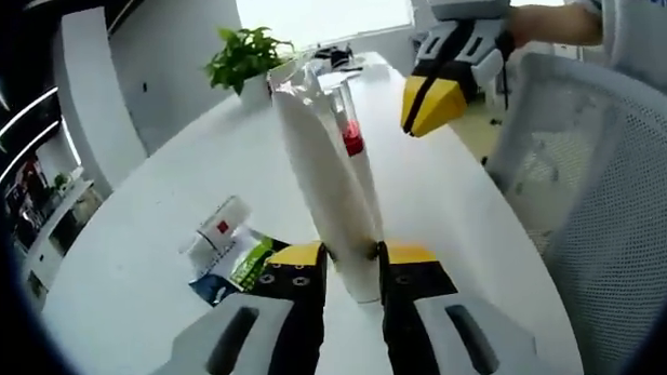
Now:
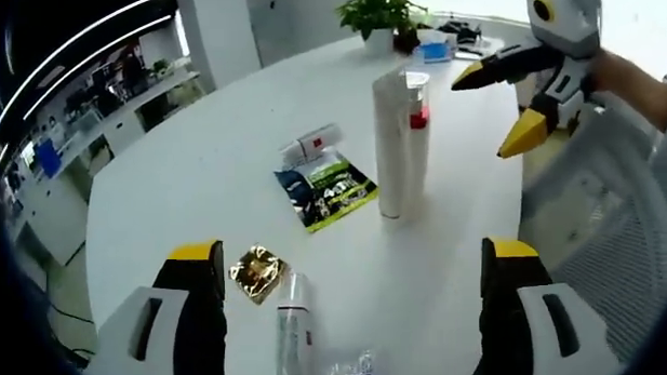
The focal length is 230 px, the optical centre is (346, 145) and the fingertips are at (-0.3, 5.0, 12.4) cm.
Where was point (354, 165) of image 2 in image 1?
[278, 240]
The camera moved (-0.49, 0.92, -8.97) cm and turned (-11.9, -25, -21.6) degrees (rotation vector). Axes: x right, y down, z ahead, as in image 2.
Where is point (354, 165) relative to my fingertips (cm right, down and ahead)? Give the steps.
Match in image 1: (278, 240)
Lens distortion: too large to triangulate
Depth ≈ 36.4 cm
Right of the camera ≈ 1.2 cm
Down from the camera ≈ 3.3 cm
From the fingertips = (right, down, depth) − fingertips = (1.2, 3.3, 36.4) − (-0.3, 5.0, 12.4) = (1.5, -1.7, 24.0) cm
Between the fingers? no
